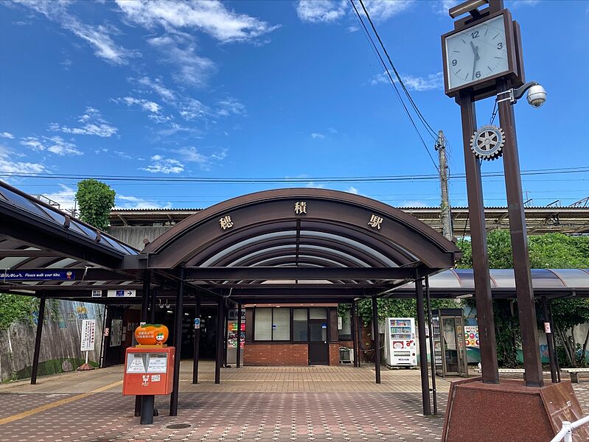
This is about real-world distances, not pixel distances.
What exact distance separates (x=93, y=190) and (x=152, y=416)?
18891mm

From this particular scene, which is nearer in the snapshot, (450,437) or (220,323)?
(450,437)

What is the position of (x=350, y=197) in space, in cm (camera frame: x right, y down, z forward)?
(97, -40, 773)

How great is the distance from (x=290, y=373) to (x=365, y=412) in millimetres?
7779

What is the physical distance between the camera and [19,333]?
49.7 ft

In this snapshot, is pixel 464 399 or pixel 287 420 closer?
pixel 464 399

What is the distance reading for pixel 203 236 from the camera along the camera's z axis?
798 centimetres

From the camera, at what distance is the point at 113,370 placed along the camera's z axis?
17.9 metres

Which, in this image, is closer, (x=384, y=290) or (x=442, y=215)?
(x=384, y=290)

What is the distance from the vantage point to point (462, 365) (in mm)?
15391

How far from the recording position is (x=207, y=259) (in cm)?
966

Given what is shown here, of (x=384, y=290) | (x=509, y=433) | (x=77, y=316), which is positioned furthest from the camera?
(x=77, y=316)

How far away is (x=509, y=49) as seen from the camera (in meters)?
6.18

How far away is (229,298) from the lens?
15.9 metres

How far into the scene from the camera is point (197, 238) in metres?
8.00

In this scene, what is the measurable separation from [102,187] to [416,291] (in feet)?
66.7

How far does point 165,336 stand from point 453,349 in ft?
35.8

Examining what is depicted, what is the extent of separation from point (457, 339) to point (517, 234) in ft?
35.0

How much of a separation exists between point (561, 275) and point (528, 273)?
9.53 meters

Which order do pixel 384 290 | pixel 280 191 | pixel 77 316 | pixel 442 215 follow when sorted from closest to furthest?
pixel 280 191, pixel 384 290, pixel 442 215, pixel 77 316

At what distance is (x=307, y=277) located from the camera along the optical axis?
30.1 ft

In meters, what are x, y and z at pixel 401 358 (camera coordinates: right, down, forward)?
(4.35, 5.59, 18.20)

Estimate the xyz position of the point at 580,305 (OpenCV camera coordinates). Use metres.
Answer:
(10.49, 3.10, 16.41)
